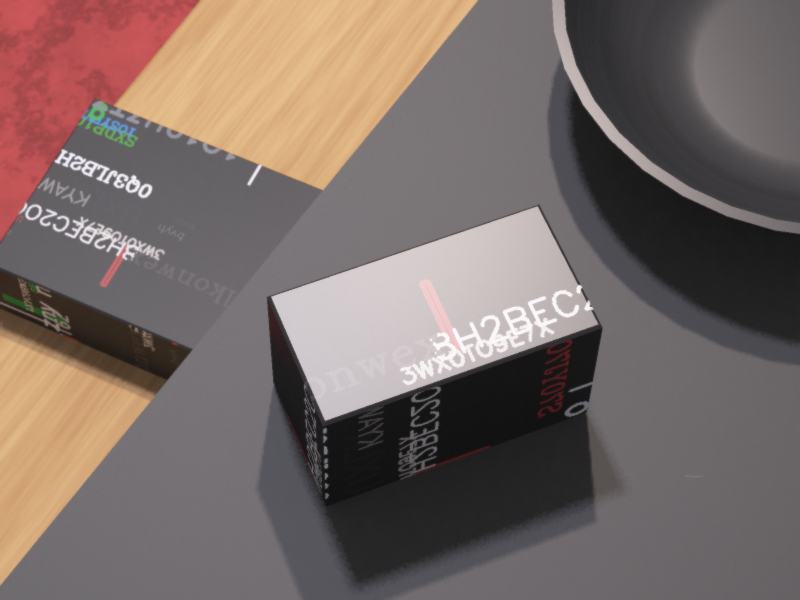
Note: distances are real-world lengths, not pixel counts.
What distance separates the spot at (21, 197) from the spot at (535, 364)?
~152 cm

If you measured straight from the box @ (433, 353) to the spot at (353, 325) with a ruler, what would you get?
~2 cm

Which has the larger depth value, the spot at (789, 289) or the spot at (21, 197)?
The spot at (21, 197)

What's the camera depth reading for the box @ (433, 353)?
~49 cm

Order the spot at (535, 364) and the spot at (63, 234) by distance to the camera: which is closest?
The spot at (535, 364)

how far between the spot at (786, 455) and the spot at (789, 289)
~5 cm

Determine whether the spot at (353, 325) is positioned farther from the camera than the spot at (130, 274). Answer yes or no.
No

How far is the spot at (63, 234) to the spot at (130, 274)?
~3 cm

